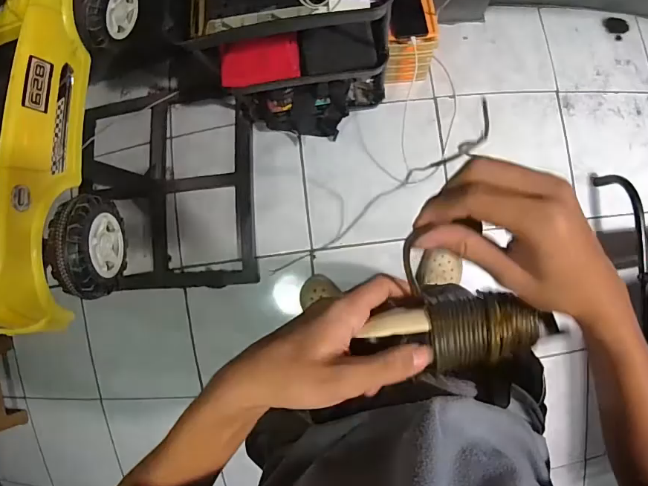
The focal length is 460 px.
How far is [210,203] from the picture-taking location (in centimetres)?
131.9

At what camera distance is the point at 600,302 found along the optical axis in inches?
8.72

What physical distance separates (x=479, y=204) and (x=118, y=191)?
1366 mm

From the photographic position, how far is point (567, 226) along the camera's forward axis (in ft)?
0.675

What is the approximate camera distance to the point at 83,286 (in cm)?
59.5

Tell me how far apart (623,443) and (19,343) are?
181.8 cm

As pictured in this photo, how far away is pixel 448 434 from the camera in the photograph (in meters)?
0.300

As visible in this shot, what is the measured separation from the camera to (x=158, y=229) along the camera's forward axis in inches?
52.40

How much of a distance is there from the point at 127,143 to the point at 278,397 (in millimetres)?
1314

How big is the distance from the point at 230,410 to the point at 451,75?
3.992ft

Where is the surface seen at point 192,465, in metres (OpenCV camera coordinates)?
(-0.095, 0.153, 0.283)

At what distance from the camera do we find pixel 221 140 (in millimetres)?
1310

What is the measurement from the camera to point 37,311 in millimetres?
535

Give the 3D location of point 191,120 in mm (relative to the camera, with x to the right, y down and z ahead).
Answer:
(-411, -375, 1329)

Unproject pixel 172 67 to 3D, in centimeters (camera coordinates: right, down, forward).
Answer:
(-50.1, -56.9, 135.2)

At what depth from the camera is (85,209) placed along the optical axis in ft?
1.962

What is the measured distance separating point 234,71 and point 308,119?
1.049 ft
